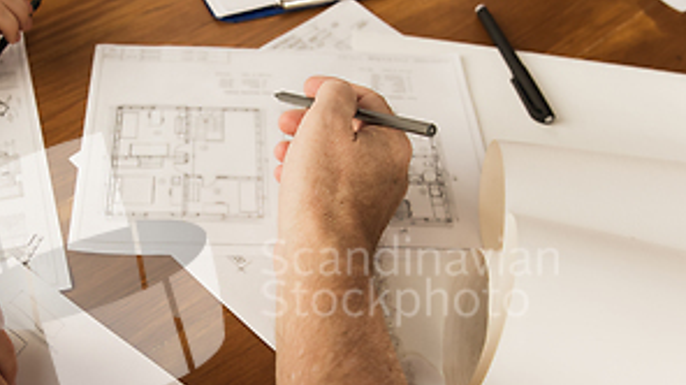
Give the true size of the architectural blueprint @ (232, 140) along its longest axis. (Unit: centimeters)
Roughly 27.4 cm.
